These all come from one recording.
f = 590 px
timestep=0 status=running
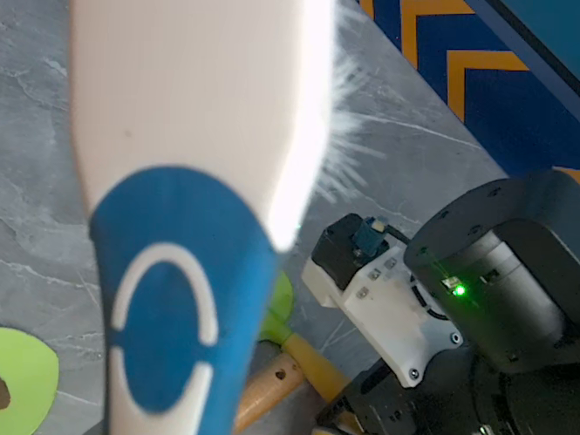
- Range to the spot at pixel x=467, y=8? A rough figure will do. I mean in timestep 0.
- Around 28 inches
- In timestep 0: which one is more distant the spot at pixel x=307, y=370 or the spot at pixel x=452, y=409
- The spot at pixel x=307, y=370
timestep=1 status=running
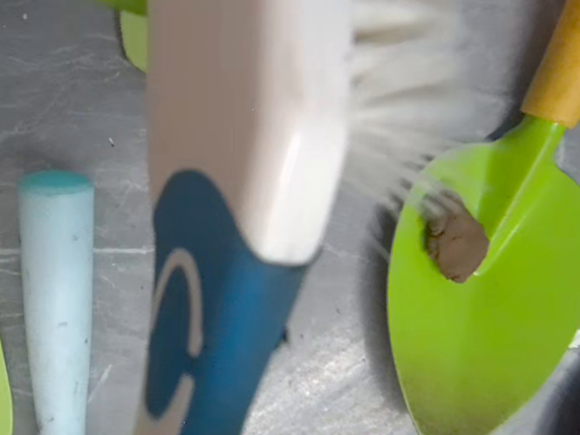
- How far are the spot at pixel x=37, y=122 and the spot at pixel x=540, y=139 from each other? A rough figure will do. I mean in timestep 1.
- Around 7 inches
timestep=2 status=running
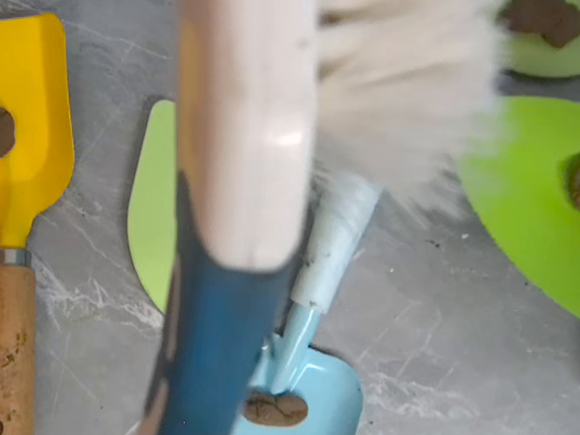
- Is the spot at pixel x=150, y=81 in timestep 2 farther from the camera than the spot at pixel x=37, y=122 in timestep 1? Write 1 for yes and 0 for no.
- 1
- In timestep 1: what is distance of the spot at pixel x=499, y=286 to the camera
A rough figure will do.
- Around 9 inches
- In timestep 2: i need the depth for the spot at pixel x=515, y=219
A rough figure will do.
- Around 9 inches
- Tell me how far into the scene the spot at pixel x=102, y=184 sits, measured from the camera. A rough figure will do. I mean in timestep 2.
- Around 11 inches
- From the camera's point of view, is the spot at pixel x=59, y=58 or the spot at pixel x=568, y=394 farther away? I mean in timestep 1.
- The spot at pixel x=568, y=394
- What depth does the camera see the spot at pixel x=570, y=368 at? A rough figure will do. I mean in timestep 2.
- Around 12 inches
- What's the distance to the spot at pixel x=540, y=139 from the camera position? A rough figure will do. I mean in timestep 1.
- Around 9 inches
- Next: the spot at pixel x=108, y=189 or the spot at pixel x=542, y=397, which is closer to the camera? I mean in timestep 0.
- The spot at pixel x=108, y=189
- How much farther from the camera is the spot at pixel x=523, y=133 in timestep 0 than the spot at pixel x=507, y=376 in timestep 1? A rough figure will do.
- 20 inches
